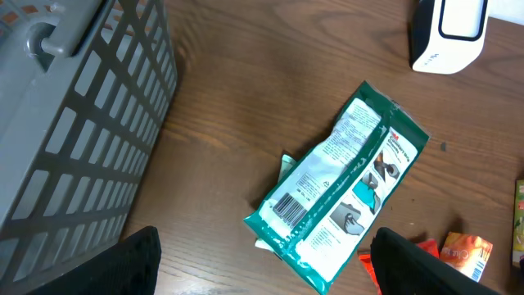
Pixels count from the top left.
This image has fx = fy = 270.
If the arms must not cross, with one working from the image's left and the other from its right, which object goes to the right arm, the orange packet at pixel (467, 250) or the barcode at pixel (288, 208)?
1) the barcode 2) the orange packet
2
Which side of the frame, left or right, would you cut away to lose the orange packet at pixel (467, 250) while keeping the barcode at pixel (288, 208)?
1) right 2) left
1
